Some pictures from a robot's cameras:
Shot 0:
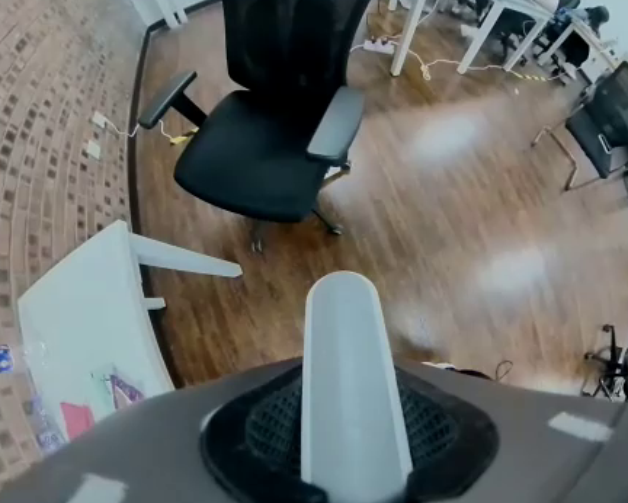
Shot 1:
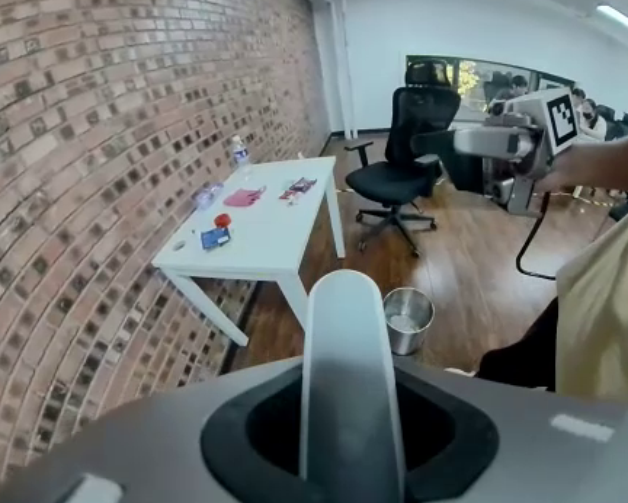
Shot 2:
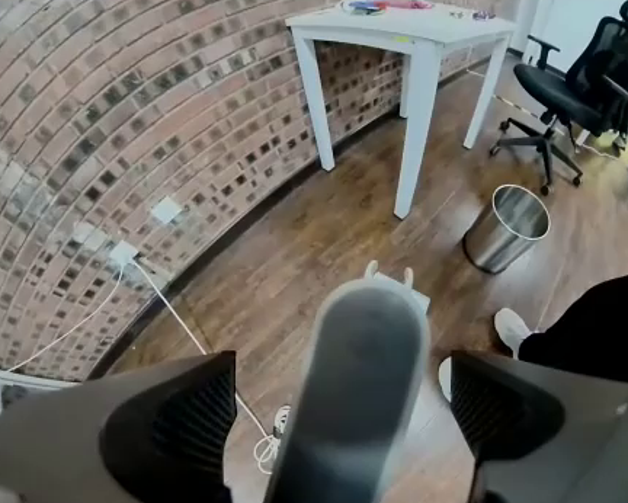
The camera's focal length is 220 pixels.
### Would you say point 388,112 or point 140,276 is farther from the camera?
Point 388,112

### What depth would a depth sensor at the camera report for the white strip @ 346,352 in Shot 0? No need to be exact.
76 mm

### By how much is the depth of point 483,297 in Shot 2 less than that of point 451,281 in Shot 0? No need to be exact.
320 mm

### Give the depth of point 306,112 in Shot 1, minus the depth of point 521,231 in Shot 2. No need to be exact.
1770 mm

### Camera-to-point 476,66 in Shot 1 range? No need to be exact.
2459 mm

